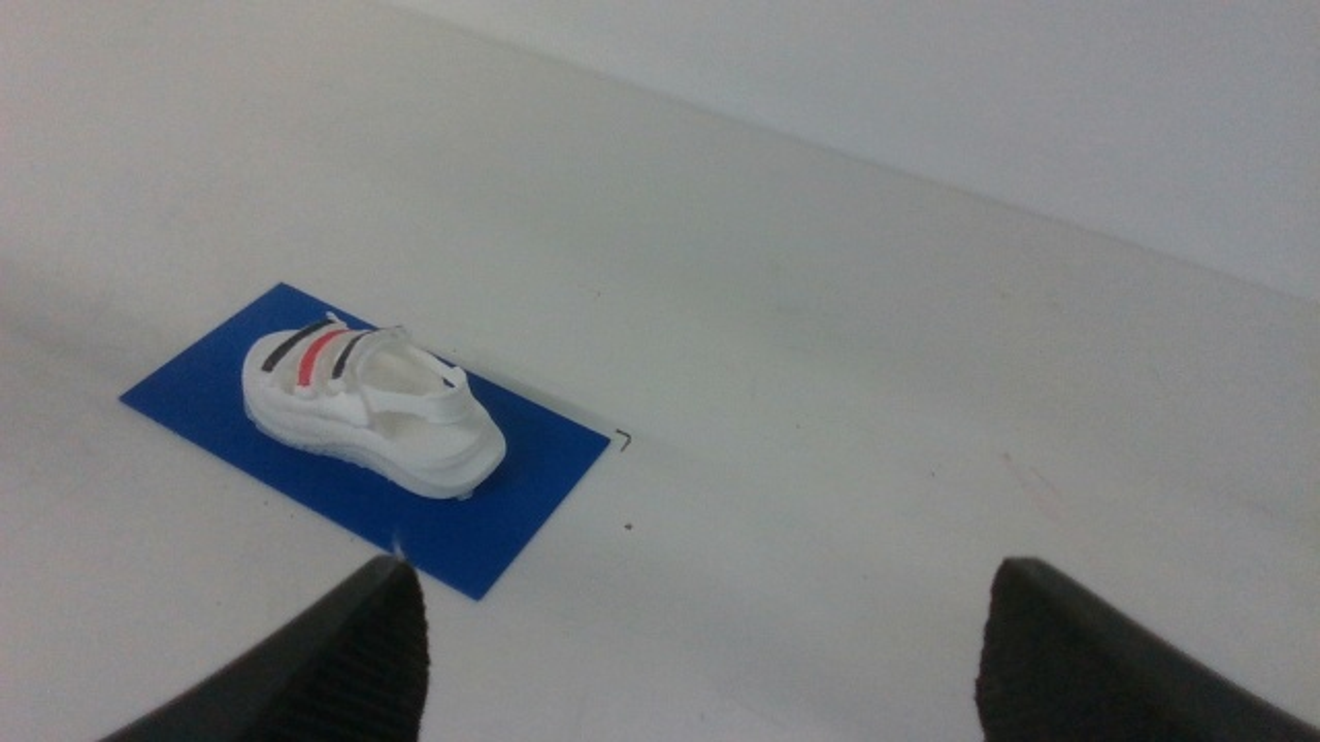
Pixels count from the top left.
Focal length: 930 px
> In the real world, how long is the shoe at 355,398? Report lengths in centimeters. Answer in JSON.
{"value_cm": 11.8}
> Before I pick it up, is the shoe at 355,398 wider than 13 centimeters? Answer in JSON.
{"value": false}
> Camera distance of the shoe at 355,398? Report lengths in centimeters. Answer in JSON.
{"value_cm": 36.8}
